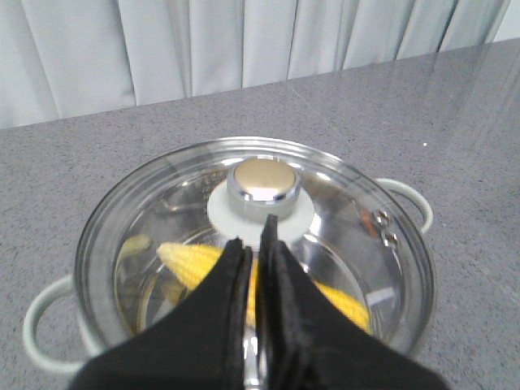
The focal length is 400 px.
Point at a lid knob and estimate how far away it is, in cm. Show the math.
Position in the image: (262, 184)
Edge pixels: (227, 183), (297, 196)
Span in pixels = sqrt((297 - 227)^2 + (196 - 183)^2) = 71 px
Actual span: about 4.2 cm
Distance = focal length * actual span / span in pixels = 400 * 4.2 / 71 = 23.7 cm
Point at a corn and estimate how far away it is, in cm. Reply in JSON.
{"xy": [190, 262], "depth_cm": 32.9}
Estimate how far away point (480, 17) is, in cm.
89.0
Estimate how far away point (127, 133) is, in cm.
60.7
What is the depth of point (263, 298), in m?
0.102
